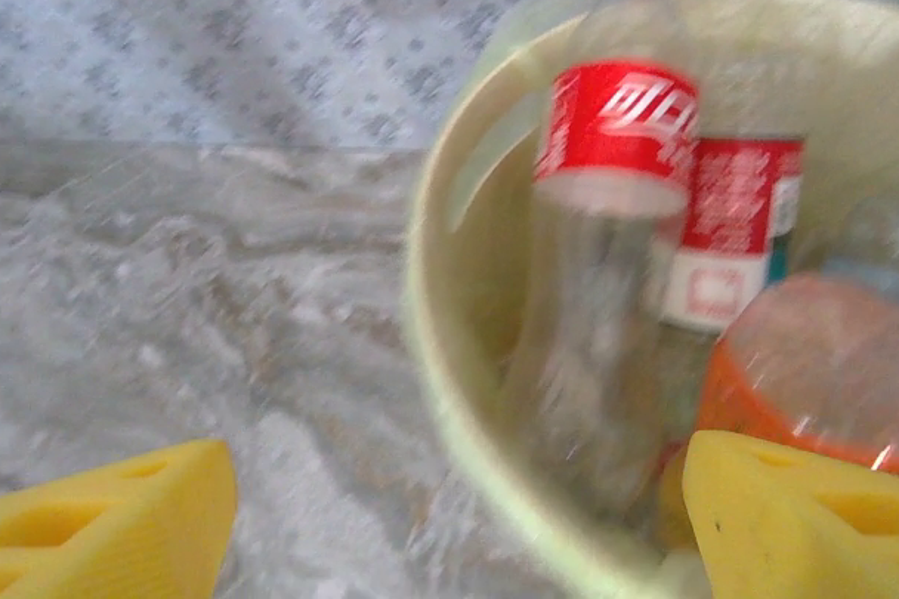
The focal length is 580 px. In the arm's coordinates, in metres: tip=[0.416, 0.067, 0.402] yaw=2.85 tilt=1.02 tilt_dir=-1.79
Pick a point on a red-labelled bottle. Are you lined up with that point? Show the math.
Red-labelled bottle: at (614, 133)
Where the gripper would land if lowered vertically: (521, 580)
Offset right in the image ≈ 0.053 m
Offset up in the image ≈ 0.129 m
Image right, in the arm's axes = (cos(yaw), sin(yaw)) = (cos(2.85), sin(2.85)) = (-0.958, 0.287)
Image up, in the arm's axes = (-sin(yaw), cos(yaw)) = (-0.287, -0.958)
Move = offset right · image right + offset up · image up = 0.053 · (-0.958, 0.287) + 0.129 · (-0.287, -0.958) = (-0.088, -0.108) m
Goal = tip + move = (0.416, 0.067) + (-0.088, -0.108) = (0.328, -0.041) m
Distance to move = √((-0.088)² + (-0.108)²) = 0.139 m
Lined up (within 0.02 m)? 0.139 ≥ 0.02, so no
